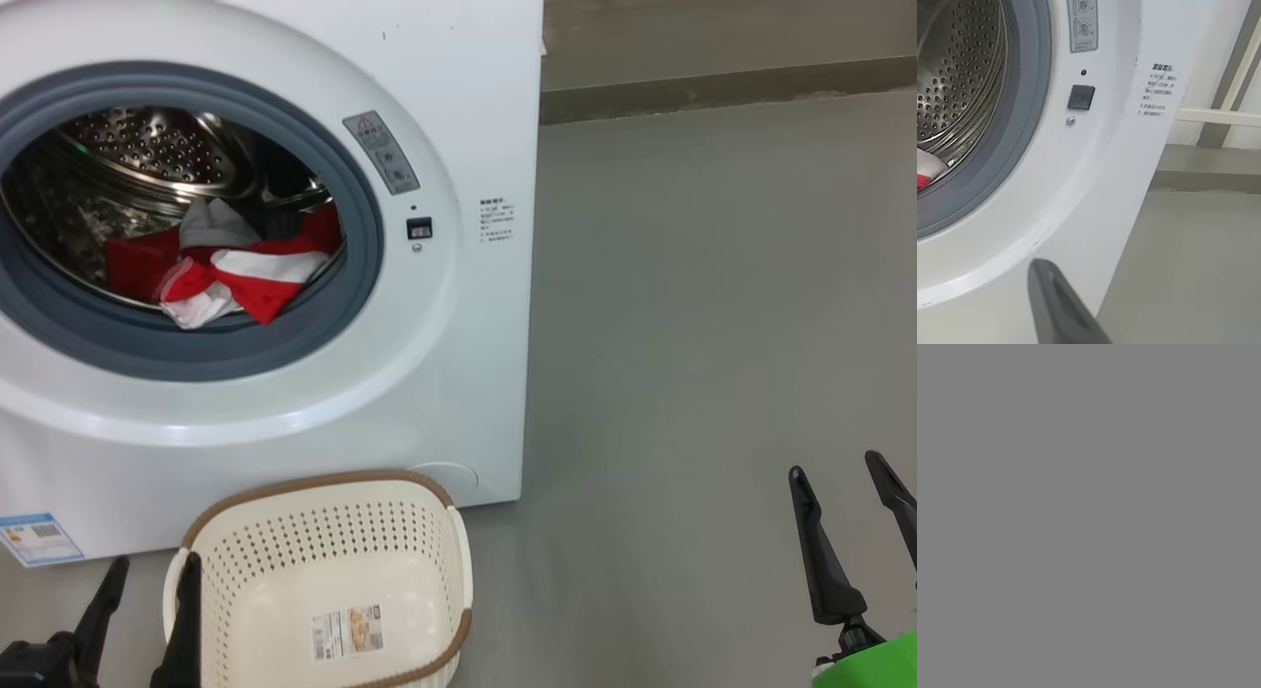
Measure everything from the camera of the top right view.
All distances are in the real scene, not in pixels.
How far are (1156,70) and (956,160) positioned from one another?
8.31 inches

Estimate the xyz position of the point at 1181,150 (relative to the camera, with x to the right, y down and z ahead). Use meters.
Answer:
(0.329, -0.071, 1.816)

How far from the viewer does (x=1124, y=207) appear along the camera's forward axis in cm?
48.5

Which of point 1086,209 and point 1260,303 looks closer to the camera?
point 1086,209

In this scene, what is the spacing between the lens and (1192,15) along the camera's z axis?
42.4 cm

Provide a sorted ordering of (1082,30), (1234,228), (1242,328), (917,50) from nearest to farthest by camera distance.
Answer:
(1082,30) → (917,50) → (1242,328) → (1234,228)

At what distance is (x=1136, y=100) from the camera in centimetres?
43.4

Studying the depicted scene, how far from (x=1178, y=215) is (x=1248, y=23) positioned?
0.76 m

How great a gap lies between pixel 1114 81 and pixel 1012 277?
22.4 cm

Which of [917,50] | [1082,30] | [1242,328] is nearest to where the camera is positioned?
[1082,30]

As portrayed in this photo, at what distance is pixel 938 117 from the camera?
0.72 m

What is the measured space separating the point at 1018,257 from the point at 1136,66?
0.22 meters

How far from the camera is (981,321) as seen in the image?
0.47 m

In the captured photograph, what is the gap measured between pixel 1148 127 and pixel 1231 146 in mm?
1621

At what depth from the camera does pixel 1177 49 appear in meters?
0.43

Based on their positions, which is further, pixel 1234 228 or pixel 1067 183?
pixel 1234 228

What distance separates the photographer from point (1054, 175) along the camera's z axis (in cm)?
45.2

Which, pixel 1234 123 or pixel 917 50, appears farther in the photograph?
pixel 1234 123

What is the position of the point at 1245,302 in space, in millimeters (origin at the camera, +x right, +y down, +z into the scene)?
(348, 305, 1094)

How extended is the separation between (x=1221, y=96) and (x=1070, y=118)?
1477mm

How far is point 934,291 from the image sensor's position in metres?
0.44

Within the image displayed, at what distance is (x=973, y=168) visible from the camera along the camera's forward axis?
1.400 feet

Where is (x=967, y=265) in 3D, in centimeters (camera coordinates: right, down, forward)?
(-12.7, 10.2, 45.0)
